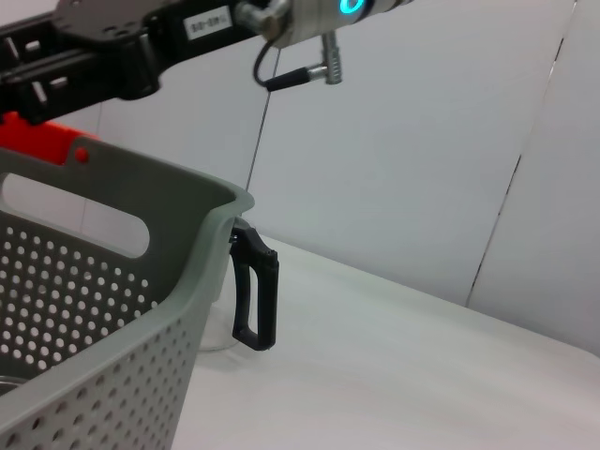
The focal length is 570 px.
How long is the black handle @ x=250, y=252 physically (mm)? 107 mm.
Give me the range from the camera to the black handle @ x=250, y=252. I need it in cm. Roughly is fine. 49 cm.
